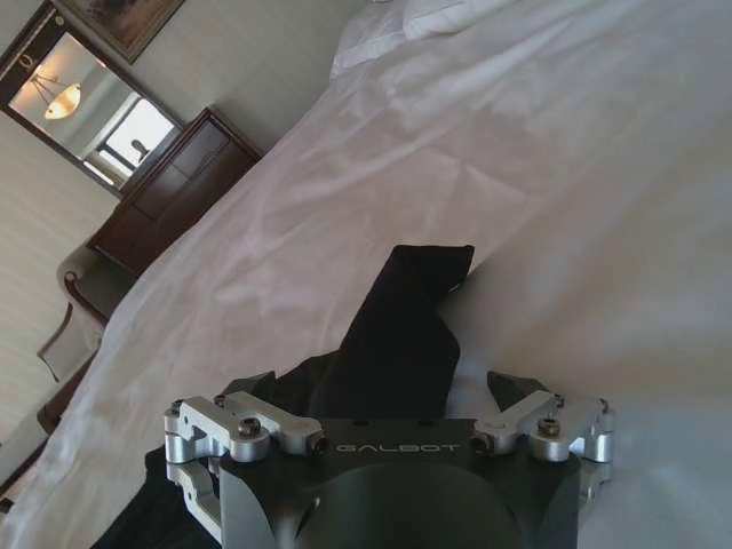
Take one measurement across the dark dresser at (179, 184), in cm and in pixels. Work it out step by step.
Actual size ≈ 115.1 cm
Edges: (107, 257), (233, 131)
Apparent size = √((233 − 107)² + (257 − 131)²) = 178 px
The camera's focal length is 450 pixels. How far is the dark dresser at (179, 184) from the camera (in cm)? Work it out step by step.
Depth = focal length × actual size / apparent size = 450 × 115.1 / 178 = 291.0 cm
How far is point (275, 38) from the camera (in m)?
3.009
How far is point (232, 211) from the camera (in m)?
1.027
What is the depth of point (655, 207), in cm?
19.3
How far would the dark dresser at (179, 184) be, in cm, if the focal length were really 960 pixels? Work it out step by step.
Depth = focal length × actual size / apparent size = 960 × 115.1 / 178 = 620.8 cm
